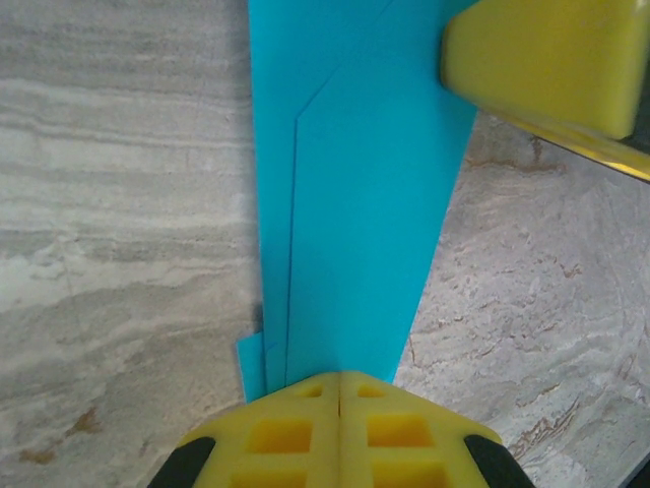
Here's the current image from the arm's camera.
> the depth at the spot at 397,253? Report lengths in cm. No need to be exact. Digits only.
9
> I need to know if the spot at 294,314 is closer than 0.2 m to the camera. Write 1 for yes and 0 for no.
1
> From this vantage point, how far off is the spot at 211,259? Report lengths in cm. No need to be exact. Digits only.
7
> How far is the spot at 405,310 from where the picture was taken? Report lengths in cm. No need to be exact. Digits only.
10
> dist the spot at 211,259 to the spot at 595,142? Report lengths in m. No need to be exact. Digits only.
0.08
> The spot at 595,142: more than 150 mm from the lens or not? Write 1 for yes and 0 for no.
0
